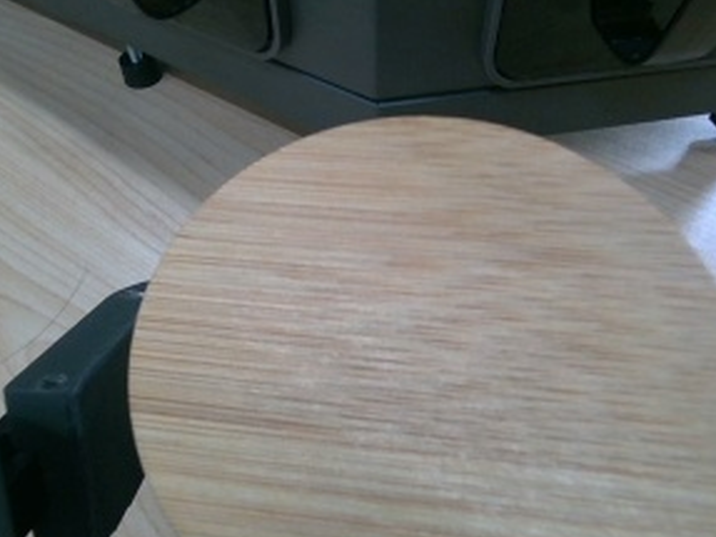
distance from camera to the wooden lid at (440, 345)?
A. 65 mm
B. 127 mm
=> A
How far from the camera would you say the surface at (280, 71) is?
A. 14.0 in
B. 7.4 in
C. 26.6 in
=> B
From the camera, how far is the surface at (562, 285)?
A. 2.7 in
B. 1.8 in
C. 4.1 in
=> A
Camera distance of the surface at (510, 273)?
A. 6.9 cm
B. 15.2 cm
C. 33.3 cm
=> A
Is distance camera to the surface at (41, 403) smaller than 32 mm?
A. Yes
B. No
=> B
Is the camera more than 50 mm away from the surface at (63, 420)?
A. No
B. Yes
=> B
